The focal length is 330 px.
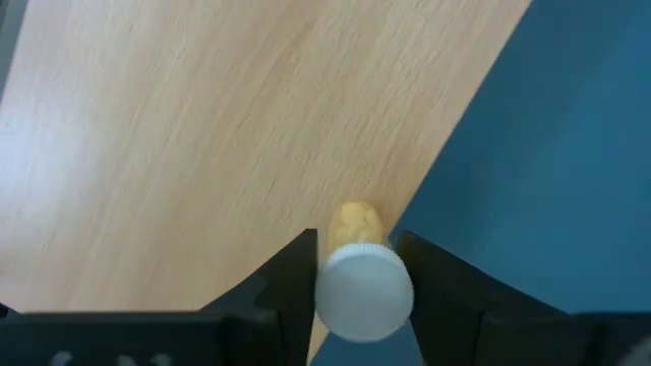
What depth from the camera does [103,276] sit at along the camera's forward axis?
0.562 feet

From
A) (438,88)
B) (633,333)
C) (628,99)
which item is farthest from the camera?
(628,99)

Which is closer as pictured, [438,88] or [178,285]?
[438,88]

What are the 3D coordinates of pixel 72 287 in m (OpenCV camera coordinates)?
(-0.137, 0.054, 0.175)

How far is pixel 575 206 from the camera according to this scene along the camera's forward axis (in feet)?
0.577

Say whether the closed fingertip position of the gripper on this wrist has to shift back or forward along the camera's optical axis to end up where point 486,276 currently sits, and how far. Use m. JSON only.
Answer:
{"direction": "back", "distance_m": 0.037}

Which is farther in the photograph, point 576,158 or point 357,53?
point 576,158

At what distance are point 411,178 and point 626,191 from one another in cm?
12.5

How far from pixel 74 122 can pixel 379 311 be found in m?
0.166

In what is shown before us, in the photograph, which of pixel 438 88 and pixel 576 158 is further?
pixel 576 158

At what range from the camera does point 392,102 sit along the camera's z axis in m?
0.137

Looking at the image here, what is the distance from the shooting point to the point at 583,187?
0.174m

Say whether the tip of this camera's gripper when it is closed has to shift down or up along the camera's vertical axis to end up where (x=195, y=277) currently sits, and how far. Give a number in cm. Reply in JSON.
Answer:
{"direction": "down", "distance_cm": 2.7}

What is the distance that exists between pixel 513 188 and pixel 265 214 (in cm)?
13.3

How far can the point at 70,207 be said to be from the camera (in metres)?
0.166

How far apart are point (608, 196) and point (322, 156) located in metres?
0.155

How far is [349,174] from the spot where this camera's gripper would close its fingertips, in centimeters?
4.3

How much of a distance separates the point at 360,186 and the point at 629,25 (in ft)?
0.501

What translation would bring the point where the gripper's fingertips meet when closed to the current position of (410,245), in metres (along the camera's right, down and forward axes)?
(0.013, -0.002, -0.018)

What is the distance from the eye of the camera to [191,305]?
168mm

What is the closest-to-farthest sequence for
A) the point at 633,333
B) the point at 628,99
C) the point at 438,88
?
the point at 633,333, the point at 438,88, the point at 628,99

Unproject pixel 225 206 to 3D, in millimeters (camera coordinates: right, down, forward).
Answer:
(-49, 10, 155)

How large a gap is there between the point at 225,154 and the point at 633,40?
0.667 feet

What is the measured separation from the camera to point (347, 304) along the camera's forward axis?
0.081m

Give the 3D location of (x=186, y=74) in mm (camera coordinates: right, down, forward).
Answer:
(-63, -50, 146)

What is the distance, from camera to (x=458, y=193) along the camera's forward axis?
0.183 metres

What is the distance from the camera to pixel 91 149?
0.520ft
